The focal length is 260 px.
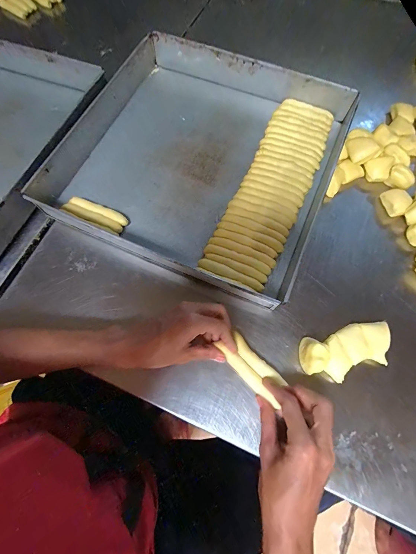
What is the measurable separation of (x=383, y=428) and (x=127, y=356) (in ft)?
1.105

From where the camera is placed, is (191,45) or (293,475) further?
(191,45)

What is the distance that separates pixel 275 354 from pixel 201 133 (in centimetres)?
42.0

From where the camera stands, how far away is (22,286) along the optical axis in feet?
1.312

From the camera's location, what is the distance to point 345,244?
424 mm

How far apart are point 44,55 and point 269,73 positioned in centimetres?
42.4

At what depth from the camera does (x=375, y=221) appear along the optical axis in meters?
0.441

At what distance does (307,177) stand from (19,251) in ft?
1.638

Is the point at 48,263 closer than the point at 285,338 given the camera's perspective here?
No

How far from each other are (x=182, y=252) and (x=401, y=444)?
0.389 metres

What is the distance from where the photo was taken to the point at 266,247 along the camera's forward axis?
40.8cm

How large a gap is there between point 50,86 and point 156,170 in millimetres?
357

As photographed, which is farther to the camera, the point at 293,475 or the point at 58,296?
the point at 58,296

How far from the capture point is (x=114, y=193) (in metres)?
0.491

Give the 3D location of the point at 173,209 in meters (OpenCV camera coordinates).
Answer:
(-0.058, -0.115, 0.449)

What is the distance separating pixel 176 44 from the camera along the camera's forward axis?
0.506m

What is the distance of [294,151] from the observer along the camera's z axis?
1.513 ft

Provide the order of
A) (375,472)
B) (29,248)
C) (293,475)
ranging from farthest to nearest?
(29,248), (375,472), (293,475)

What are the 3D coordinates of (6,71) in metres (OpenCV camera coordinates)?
(-0.456, -0.466, 0.595)

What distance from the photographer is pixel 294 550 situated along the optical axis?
245mm

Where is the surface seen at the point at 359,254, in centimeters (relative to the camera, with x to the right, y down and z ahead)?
(24.1, -3.6, 41.9)

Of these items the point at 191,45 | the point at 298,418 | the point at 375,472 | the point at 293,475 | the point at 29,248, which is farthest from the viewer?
the point at 191,45

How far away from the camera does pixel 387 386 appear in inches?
14.02
